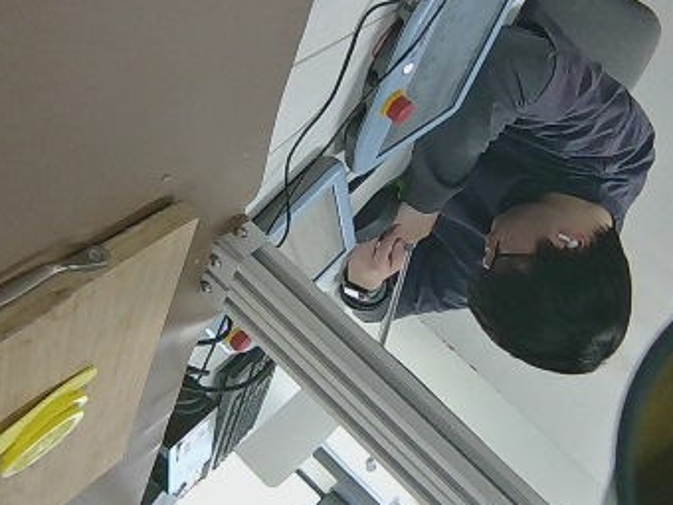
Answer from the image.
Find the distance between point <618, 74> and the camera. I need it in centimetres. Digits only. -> 156.6
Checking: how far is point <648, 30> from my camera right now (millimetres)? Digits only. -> 1548
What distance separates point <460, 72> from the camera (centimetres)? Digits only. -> 108.2
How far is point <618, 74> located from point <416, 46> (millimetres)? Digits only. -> 801
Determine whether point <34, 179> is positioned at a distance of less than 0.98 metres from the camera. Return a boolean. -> true
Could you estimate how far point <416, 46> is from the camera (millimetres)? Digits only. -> 887
